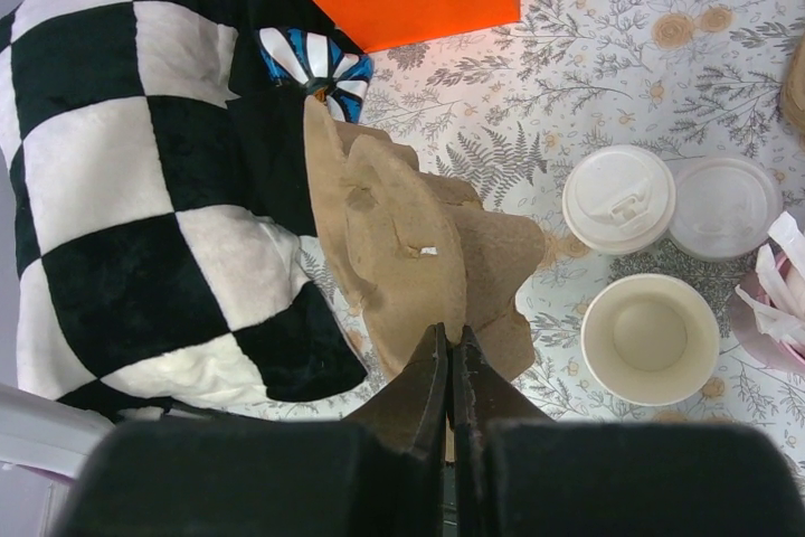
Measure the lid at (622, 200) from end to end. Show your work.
True span ≈ 8.5 cm
Endpoints: (562, 200), (674, 200)
Apparent span = 674 − 562 = 112 px
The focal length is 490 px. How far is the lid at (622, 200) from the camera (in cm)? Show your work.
Distance from the camera = focal length × true span ÷ apparent span = 490 × 8.5 ÷ 112 = 37.2 cm
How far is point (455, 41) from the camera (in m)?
0.593
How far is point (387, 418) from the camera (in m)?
0.078
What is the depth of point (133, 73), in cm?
56.1
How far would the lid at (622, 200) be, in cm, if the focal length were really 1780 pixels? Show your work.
Distance from the camera = focal length × true span ÷ apparent span = 1780 × 8.5 ÷ 112 = 135.1 cm
